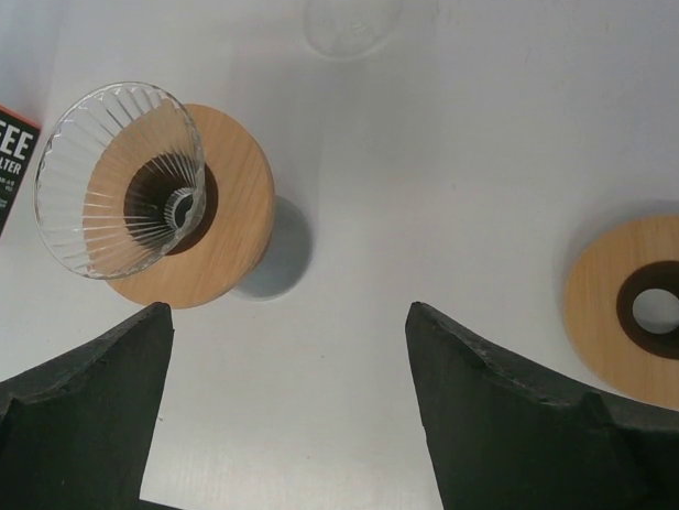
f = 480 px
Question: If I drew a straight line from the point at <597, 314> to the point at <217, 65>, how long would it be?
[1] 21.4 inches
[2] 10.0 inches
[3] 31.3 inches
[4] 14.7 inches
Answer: 4

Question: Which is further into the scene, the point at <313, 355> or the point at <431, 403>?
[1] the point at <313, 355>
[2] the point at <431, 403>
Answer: 1

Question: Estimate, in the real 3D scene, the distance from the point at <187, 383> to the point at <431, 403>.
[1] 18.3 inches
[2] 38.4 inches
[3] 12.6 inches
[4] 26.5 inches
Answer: 3

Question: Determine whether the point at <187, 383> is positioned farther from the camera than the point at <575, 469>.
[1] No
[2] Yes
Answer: 2

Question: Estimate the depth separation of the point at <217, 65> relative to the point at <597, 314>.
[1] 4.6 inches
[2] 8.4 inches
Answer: 1

